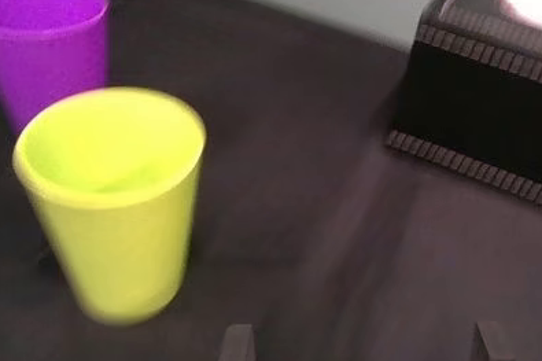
<question>How broad is the yellow-green cup @ (106,159)? Report lengths in mm.</question>
<answer>Roughly 57 millimeters.</answer>
<question>Work out how far the yellow-green cup @ (106,159) is from the purple cup @ (56,13). Report lengths in mm.</question>
<answer>Roughly 121 millimeters.</answer>
<question>which one closer to camera, the yellow-green cup @ (106,159) or the purple cup @ (56,13)?</question>
<answer>The yellow-green cup.</answer>
